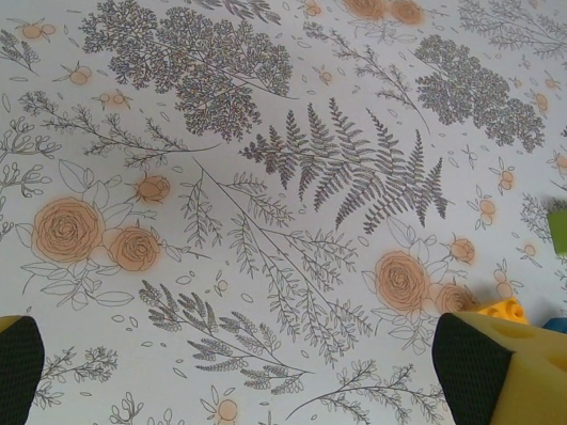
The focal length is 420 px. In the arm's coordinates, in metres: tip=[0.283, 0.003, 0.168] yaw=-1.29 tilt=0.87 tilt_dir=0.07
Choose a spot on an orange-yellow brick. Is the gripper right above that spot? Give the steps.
Orange-yellow brick: at (508, 309)
Going straight down, the gripper lands at: (172, 346)
Offset right in the picture ≈ 0.212 m
Offset up in the picture ≈ 0.019 m
Picture right, in the arm's axes = (cos(yaw), sin(yaw)) = (cos(-1.29), sin(-1.29)) = (0.277, -0.961)
Picture up, in the arm's axes = (-sin(yaw), cos(yaw)) = (0.961, 0.277)
Move = offset right × picture right + offset up × picture up = 0.212 × (0.277, -0.961) + 0.019 × (0.961, 0.277) = (0.077, -0.198) m
Target = tip + move = (0.283, 0.003) + (0.077, -0.198) = (0.360, -0.195) m
Distance to move = √(0.077² + (-0.198)²) = 0.212 m
Lined up (within 0.02 m)? 0.212 ≥ 0.02, so no
